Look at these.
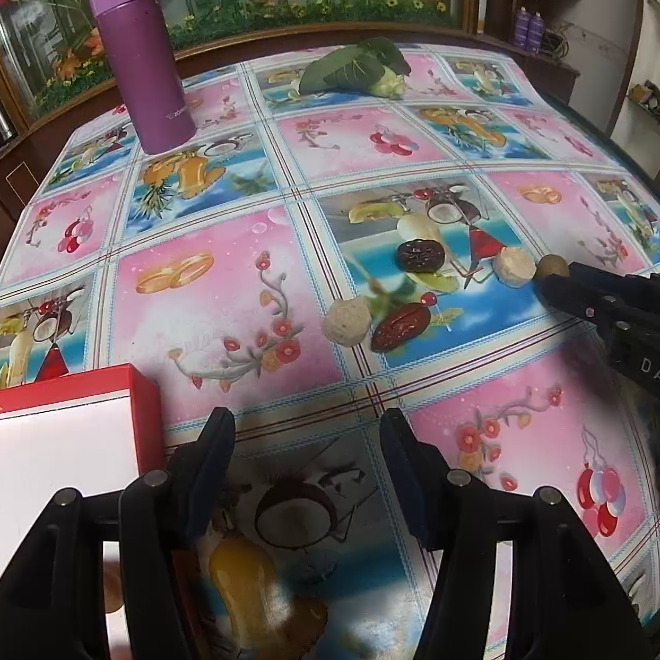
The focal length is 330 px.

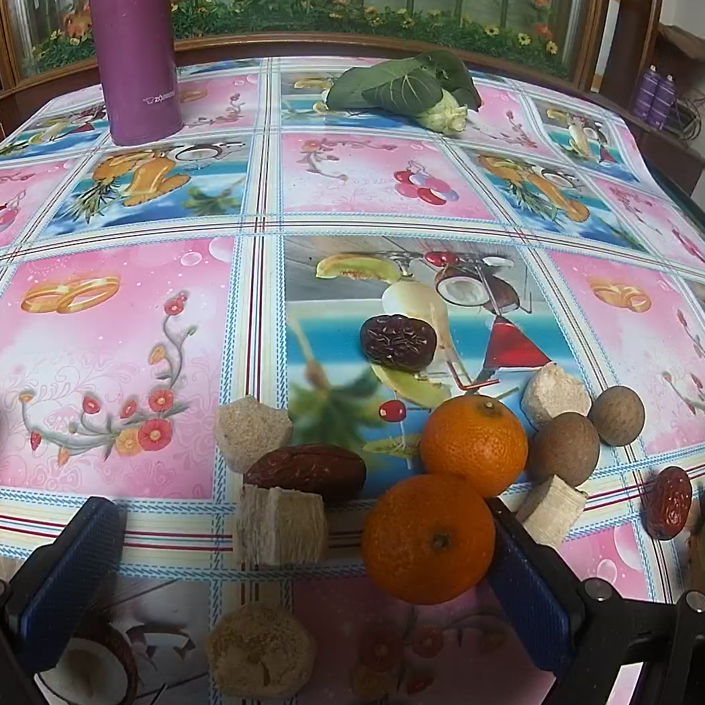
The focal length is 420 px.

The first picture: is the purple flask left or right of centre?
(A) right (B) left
B
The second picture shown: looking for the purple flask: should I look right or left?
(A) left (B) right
A
